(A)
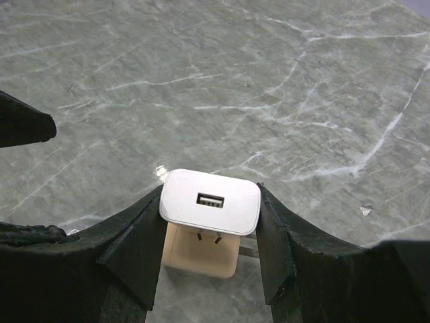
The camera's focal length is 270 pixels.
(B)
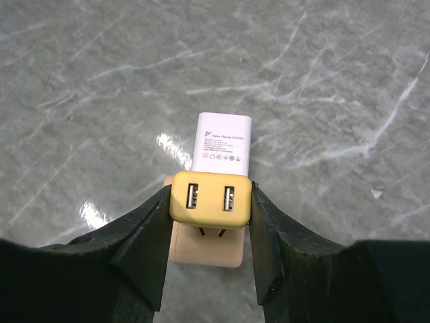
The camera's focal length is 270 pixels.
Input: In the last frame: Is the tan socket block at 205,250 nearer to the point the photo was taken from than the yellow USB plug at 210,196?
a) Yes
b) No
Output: b) No
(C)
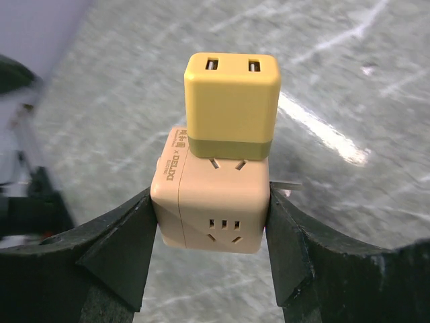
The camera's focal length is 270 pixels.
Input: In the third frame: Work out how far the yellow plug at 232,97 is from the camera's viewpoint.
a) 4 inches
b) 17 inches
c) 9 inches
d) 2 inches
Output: a) 4 inches
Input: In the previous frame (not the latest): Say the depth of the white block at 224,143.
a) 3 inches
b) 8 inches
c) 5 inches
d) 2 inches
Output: b) 8 inches
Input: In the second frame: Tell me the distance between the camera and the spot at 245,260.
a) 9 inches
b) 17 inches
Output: a) 9 inches
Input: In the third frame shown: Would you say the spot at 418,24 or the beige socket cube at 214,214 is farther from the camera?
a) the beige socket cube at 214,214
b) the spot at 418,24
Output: b) the spot at 418,24
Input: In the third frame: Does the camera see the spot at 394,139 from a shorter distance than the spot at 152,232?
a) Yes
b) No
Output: b) No
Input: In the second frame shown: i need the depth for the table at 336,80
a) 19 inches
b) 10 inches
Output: b) 10 inches
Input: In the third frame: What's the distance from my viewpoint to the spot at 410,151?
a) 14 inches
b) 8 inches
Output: b) 8 inches
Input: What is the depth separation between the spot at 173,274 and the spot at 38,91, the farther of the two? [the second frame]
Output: 2 inches
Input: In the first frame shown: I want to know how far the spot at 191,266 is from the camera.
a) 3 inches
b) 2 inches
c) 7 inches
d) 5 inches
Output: c) 7 inches
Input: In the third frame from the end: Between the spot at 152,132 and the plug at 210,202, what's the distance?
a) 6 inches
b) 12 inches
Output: a) 6 inches
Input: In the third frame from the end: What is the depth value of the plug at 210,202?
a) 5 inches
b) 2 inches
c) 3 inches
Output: a) 5 inches
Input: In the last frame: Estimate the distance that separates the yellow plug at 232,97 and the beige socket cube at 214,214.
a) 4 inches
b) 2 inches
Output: b) 2 inches
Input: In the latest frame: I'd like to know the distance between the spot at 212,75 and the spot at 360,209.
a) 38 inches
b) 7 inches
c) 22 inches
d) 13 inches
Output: b) 7 inches
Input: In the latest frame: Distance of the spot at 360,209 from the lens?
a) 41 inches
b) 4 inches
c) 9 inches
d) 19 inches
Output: c) 9 inches
